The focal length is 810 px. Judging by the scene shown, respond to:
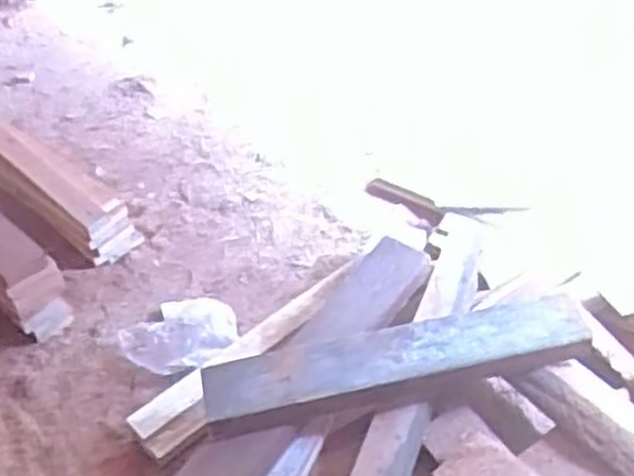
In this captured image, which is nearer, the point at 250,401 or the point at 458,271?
the point at 250,401

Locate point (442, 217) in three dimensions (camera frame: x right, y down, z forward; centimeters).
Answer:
(24.7, -4.1, 159.4)

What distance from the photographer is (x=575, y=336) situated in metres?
1.253

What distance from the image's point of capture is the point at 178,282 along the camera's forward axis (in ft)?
5.489

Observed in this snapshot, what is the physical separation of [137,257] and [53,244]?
0.181 metres

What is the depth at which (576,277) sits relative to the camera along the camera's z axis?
1.475m

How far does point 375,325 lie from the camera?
1.368m

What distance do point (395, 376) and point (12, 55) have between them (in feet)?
4.535

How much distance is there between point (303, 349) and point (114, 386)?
386 millimetres

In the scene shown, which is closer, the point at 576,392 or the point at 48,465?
the point at 576,392

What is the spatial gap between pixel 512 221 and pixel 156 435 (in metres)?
0.748

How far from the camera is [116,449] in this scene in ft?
4.688

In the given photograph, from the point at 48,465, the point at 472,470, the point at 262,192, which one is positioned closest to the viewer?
the point at 472,470

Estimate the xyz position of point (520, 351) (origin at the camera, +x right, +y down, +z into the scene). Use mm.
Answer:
(318, 177, 1257)

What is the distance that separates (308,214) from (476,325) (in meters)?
0.533

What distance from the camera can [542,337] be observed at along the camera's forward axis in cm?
125.5

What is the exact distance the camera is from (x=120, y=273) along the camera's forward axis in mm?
1683

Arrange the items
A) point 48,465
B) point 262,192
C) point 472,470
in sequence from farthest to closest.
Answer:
point 262,192, point 48,465, point 472,470

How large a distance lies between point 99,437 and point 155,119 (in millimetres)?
788

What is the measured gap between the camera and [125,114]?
6.348 feet

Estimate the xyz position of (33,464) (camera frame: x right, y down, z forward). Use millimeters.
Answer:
(-474, 380, 1386)

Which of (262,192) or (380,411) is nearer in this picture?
(380,411)

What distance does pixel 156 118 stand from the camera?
6.313 ft
